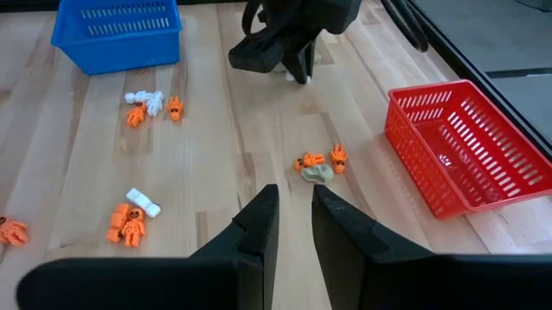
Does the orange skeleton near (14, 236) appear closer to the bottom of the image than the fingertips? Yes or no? yes
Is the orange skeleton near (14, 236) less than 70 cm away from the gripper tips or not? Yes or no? yes
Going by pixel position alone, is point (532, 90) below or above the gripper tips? above
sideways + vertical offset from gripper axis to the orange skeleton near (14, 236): 24.0 cm left and 9.8 cm down
